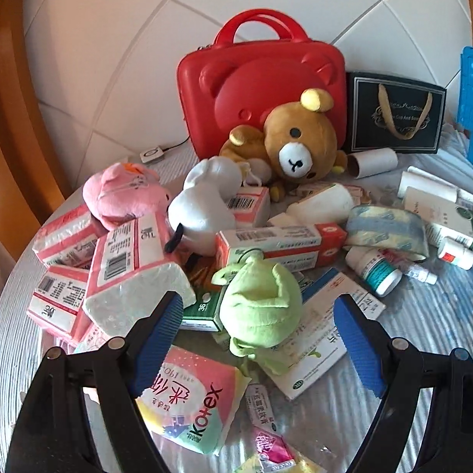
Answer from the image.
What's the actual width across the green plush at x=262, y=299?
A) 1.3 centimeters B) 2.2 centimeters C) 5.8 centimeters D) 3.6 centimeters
C)
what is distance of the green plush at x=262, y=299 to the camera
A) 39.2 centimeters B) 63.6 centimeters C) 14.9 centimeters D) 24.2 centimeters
C)
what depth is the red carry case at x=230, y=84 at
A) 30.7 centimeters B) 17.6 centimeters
A)
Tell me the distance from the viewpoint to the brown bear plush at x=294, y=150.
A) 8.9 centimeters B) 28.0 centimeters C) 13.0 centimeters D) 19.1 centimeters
B)
